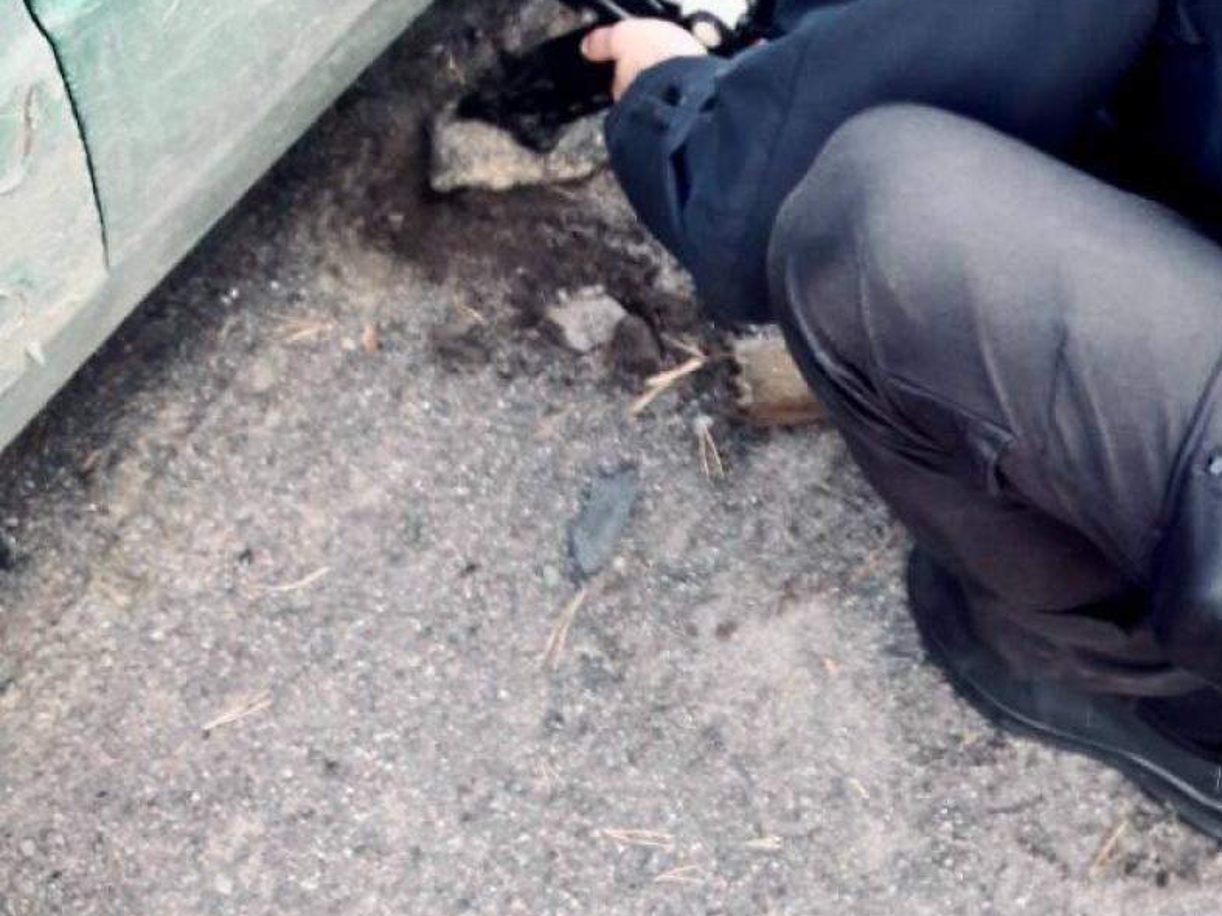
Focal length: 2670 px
### Which object has the greater depth, the point at x=89, y=721 or the small rock at x=508, y=154?
the small rock at x=508, y=154

### How far are the small rock at x=508, y=154 and the point at x=89, y=721 from each other?
0.5 m

### What is the depth value of the black shoe at x=1121, y=733?
1.8 m

### Estimate the distance from the camera to the point at x=413, y=786.
1.8 m

